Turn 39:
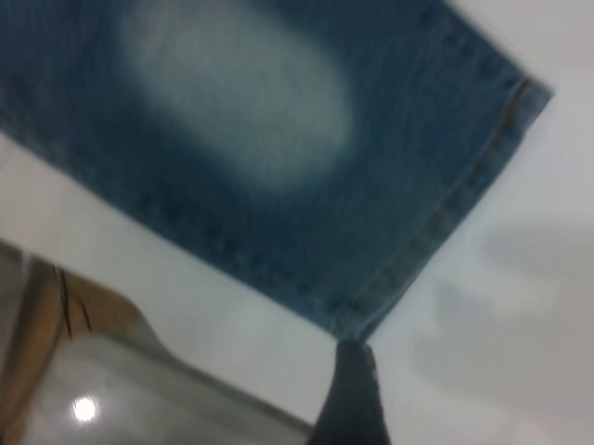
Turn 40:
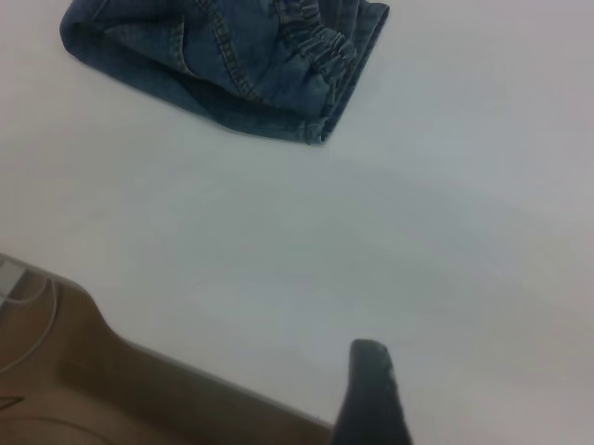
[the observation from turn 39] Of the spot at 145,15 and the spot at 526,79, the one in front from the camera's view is the spot at 526,79.
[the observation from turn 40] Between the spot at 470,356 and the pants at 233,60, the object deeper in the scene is the pants at 233,60.
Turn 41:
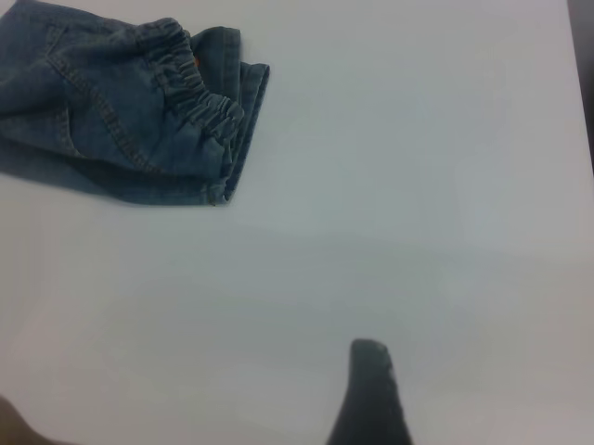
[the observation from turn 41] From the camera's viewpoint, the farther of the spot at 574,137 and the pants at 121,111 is the spot at 574,137.
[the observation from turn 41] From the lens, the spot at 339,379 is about 41.4 cm away.
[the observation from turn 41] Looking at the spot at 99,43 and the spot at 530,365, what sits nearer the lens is the spot at 530,365.
